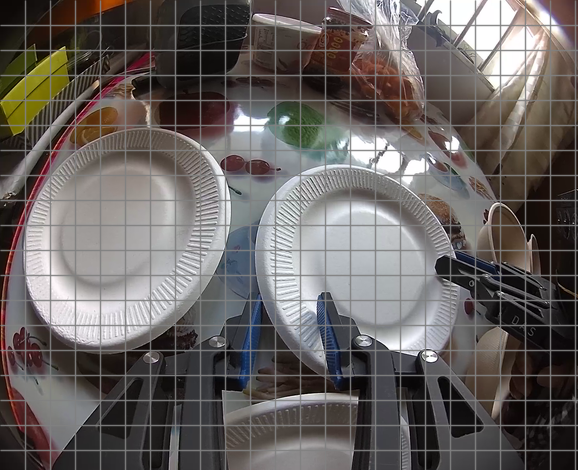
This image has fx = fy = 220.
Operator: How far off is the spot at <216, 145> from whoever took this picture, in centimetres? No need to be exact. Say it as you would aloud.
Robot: seventeen centimetres
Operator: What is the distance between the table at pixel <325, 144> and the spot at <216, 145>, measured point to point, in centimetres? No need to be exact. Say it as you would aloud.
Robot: eleven centimetres
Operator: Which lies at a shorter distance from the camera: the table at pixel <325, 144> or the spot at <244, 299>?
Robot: the spot at <244, 299>
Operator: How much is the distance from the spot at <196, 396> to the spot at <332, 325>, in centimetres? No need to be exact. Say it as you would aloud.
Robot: six centimetres
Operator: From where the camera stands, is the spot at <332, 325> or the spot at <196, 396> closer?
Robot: the spot at <196, 396>
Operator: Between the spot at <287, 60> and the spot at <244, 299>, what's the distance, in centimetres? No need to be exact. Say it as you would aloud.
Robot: thirty-three centimetres
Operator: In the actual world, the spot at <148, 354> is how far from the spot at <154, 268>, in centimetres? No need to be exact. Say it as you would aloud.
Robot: seven centimetres
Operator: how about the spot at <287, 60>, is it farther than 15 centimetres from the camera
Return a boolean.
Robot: true
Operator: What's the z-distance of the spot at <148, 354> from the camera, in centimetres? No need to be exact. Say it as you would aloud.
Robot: six centimetres
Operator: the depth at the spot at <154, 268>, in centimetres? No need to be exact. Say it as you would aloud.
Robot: twelve centimetres
